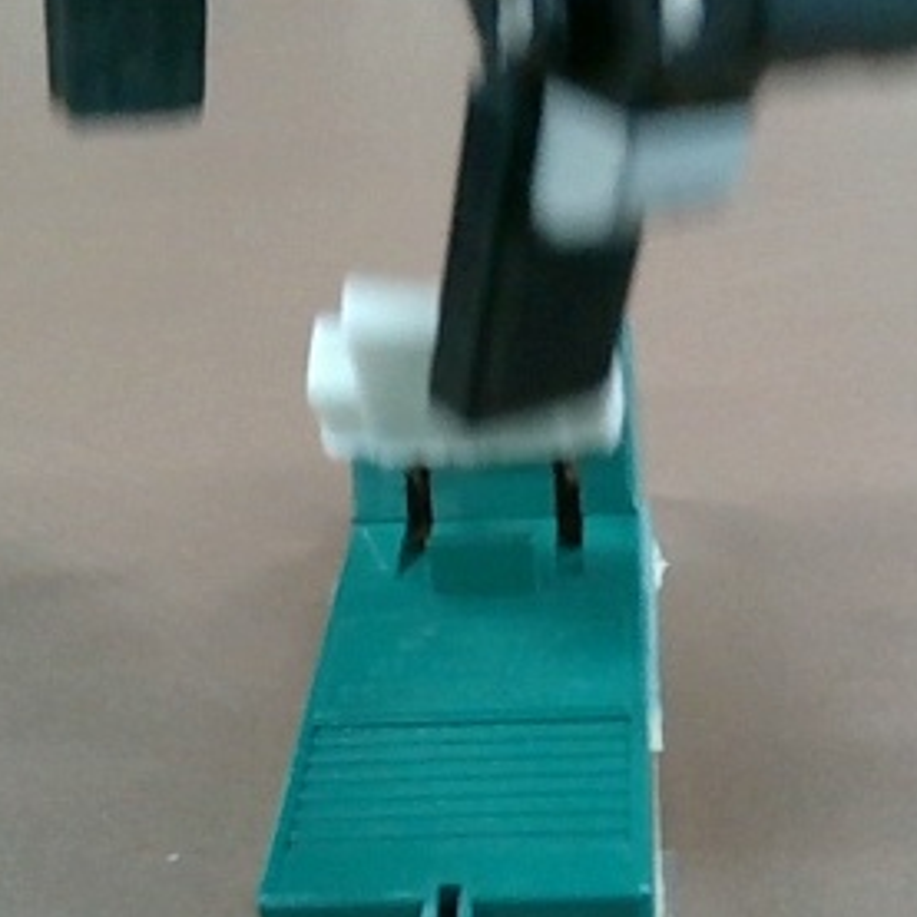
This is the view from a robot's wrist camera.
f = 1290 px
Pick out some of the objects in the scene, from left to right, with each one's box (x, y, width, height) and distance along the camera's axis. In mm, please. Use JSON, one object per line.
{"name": "white plastic part", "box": [308, 275, 318, 195], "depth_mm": 169}
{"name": "white plastic part", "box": [530, 79, 221, 169], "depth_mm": 135}

